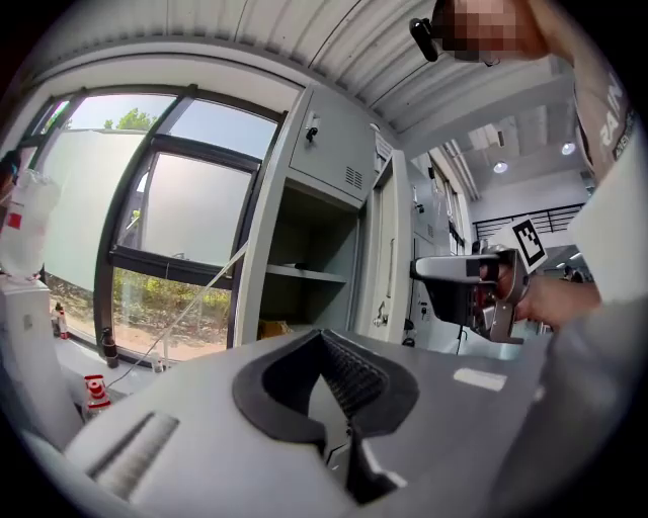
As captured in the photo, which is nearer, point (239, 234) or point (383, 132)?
point (239, 234)

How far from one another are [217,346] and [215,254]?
63.7 cm

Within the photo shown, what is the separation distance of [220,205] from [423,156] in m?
3.11

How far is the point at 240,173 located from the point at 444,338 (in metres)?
1.75

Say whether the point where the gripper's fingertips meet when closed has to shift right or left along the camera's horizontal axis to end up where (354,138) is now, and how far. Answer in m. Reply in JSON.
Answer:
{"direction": "right", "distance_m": 0.114}

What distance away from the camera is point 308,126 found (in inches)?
14.82

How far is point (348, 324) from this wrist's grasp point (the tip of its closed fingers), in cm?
33.4

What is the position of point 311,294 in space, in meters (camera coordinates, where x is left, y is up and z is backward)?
(0.046, -0.163, -0.644)

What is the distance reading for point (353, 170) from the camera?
1.497 ft

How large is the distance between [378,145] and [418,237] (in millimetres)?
454

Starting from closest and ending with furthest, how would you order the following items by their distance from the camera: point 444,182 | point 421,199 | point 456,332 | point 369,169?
1. point 369,169
2. point 421,199
3. point 456,332
4. point 444,182

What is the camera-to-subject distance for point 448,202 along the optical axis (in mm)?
3656

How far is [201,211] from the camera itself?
2.761 ft

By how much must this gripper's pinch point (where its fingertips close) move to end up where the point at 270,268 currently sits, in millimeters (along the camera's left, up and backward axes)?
(117, 29, -205)

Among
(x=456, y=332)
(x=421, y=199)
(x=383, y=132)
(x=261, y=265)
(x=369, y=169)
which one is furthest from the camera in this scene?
(x=383, y=132)

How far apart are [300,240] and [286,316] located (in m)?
0.37

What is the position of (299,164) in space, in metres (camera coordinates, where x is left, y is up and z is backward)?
(0.059, 0.239, -0.356)

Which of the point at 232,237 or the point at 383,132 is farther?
the point at 383,132

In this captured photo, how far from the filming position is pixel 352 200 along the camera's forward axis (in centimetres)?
43.9

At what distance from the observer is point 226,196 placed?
92.2 centimetres

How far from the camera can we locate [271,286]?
0.68 m

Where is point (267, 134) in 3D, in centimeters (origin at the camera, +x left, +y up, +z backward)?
(47.1, 107.3, -107.6)

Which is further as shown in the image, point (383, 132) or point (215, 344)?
point (383, 132)

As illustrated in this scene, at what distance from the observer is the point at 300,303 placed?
0.72 meters

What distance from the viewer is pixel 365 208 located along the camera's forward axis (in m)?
0.44

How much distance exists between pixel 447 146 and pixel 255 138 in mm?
5168

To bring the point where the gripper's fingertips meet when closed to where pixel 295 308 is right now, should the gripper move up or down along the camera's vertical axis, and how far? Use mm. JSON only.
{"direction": "down", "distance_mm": 198}
